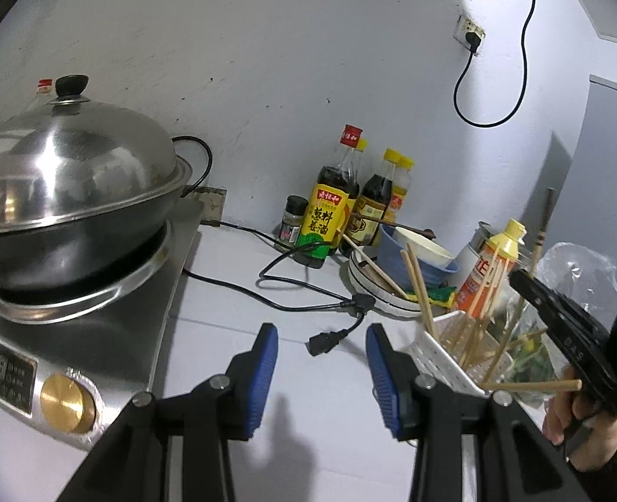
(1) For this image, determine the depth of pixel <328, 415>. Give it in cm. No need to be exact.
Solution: 24 centimeters
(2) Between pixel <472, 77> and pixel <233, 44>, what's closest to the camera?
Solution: Pixel <233, 44>
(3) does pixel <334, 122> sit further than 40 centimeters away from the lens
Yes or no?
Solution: Yes
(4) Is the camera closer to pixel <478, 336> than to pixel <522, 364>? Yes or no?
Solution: Yes
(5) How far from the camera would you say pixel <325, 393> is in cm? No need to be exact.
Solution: 27 centimeters
